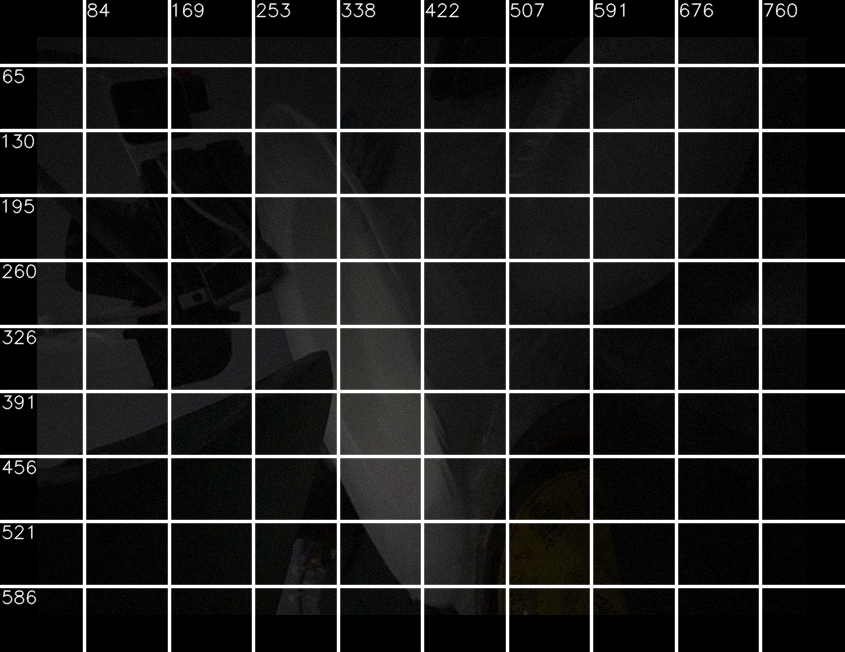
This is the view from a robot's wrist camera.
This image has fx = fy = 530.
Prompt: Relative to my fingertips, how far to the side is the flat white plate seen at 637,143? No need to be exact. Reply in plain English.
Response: Maybe 102mm to the right.

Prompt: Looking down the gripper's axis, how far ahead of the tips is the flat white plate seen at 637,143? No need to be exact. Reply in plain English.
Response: About 191mm.

